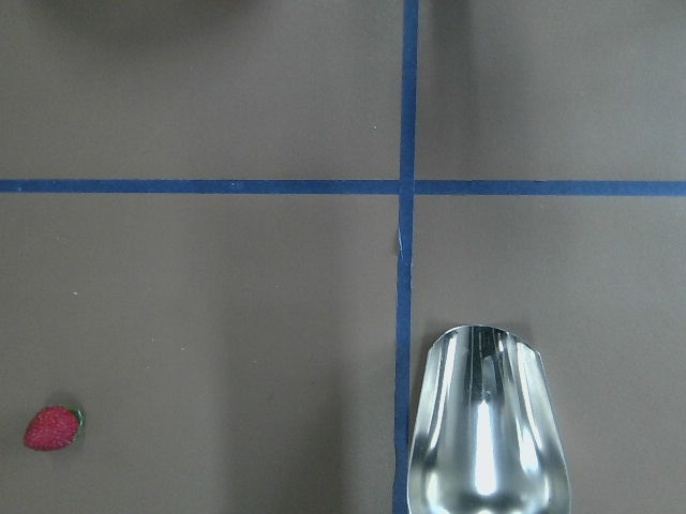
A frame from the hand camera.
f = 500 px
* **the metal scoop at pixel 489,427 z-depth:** 31 cm.
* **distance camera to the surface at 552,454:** 31 cm.
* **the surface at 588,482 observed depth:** 33 cm.
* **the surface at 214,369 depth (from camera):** 36 cm.
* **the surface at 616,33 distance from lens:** 33 cm.
